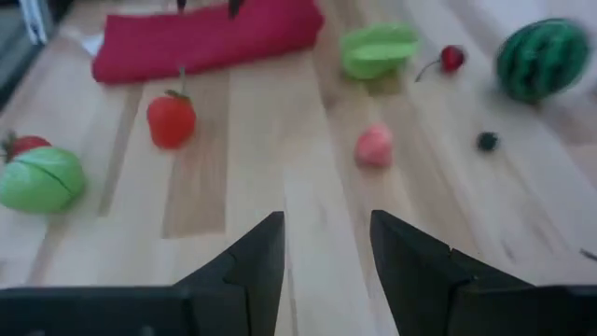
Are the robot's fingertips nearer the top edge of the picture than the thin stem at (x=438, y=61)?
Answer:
No.
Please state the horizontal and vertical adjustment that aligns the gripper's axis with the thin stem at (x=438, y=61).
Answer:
The end effector points straight at the thin stem at (x=438, y=61) after shifting 129 mm to the right and 52 mm up.
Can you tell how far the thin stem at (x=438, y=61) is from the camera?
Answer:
The thin stem at (x=438, y=61) sits 306 mm from the camera.
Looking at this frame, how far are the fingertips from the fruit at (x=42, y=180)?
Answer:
Measured from the fingertips, the fruit at (x=42, y=180) is 209 mm away.
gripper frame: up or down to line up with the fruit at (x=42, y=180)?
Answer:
In the gripper's frame, pointing straight at the fruit at (x=42, y=180) requires the gripper to move down.
